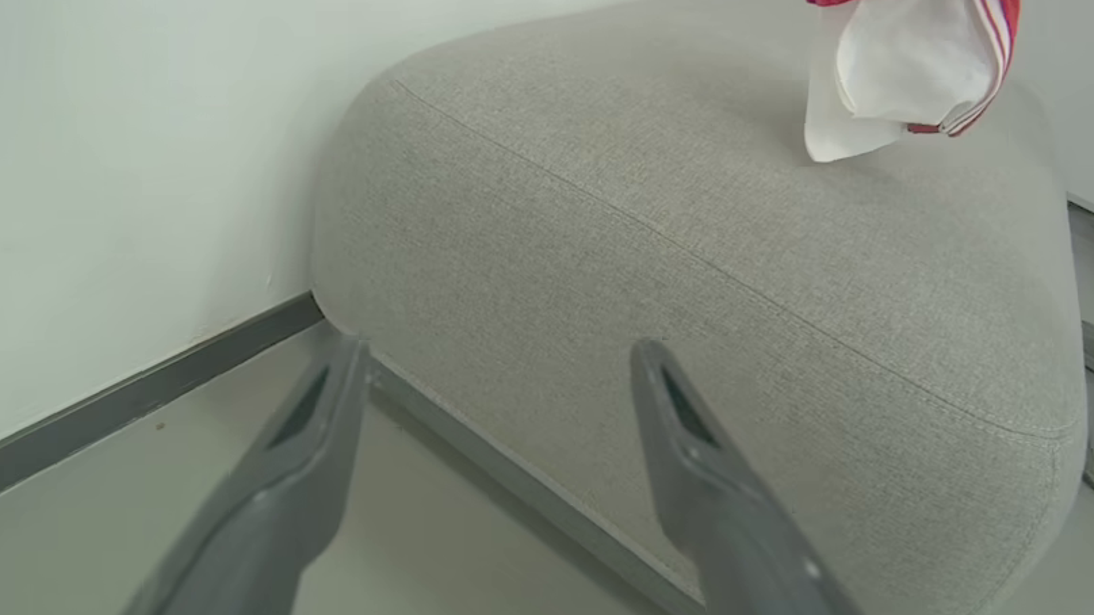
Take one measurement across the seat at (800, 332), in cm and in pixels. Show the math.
Physical span ≈ 52.8 cm
Endpoints: (340, 122), (1084, 463)
Span in pixels = √((1084 − 340)² + (463 − 122)²) = 818 px
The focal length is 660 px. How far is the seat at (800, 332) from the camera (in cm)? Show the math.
Distance = focal length × physical span ÷ span in pixels = 660 × 52.8 ÷ 818 = 42.6 cm
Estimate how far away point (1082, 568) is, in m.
0.731
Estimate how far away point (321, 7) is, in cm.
49.9
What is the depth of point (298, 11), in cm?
48.4
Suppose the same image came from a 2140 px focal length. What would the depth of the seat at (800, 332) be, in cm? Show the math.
Distance = focal length × physical span ÷ span in pixels = 2140 × 52.8 ÷ 818 = 138.1 cm
